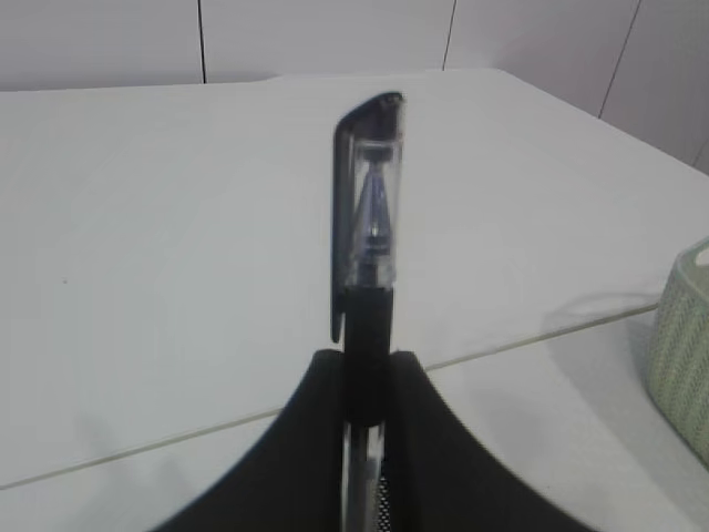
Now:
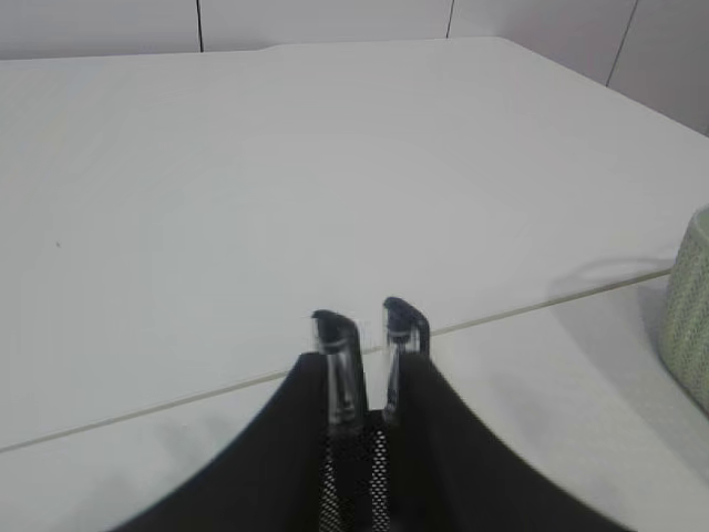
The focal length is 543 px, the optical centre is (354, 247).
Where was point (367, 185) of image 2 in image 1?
hidden
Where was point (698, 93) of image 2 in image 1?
[691, 120]
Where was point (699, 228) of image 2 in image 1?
[682, 272]
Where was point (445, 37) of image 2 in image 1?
[442, 68]
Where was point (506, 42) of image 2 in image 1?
[502, 73]
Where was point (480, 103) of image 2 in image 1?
[476, 135]
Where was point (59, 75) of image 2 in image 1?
[67, 106]
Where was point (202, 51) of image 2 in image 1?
[204, 82]
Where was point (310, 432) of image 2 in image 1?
on the gripper
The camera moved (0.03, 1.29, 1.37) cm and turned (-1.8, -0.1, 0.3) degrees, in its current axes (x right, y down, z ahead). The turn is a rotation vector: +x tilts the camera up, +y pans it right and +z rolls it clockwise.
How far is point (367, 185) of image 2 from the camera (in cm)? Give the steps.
Match in image 1: hidden, so can't triangulate
Estimated depth ≈ 48.9 cm
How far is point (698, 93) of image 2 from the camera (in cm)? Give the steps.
Match in image 1: (691, 120)
Lens distortion: small
Corrected for the turn = (691, 120) rotated by (1.8, 0.1, -0.3) degrees = (694, 100)
Disparity in y = 100 - 93 = 7 px, too small to triangulate
Estimated depth ≈ 129.4 cm
